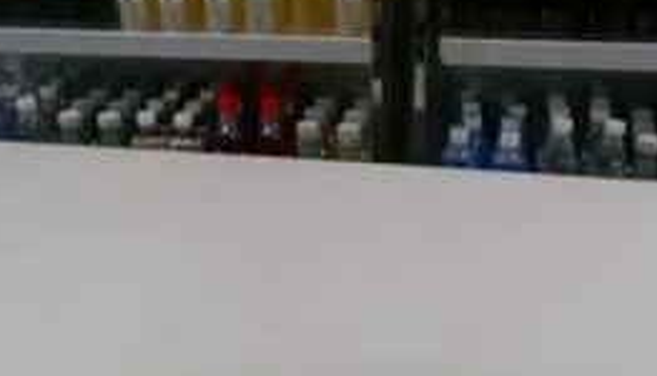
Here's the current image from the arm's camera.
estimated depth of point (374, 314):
0.46 m
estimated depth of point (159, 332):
0.45 m
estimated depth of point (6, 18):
1.47 m
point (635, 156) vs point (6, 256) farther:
point (635, 156)
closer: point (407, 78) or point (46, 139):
point (407, 78)
